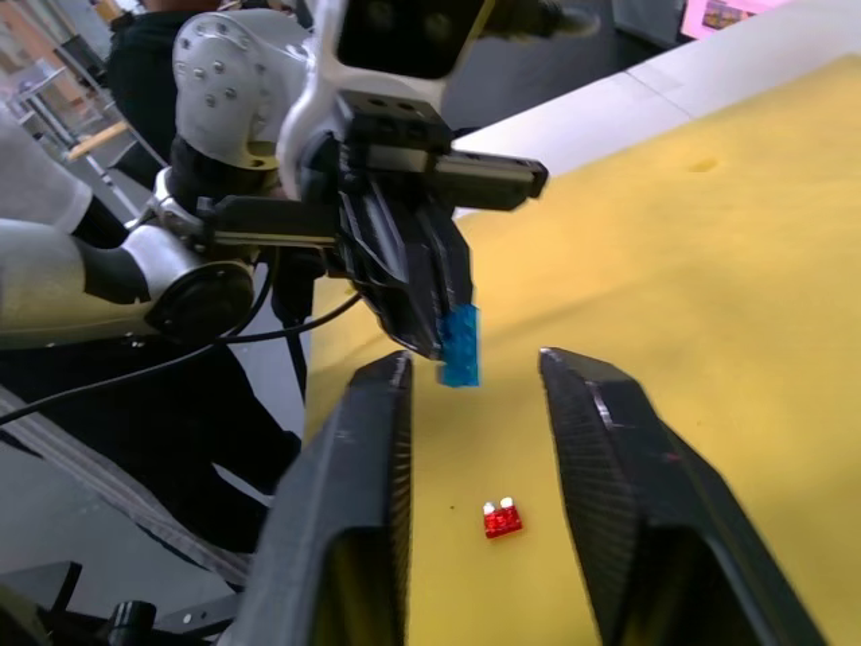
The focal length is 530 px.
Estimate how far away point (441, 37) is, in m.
0.16
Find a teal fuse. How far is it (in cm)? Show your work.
Pixel: (458, 345)
Edge pixels: (460, 304), (460, 386)
Size in the image = 386 - 304 = 82 px
True size: about 2.0 cm
Depth = focal length * true size / size in the image = 530 * 2.0 / 82 = 12.9 cm
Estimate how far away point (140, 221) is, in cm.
31.6
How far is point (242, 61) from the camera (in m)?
0.23
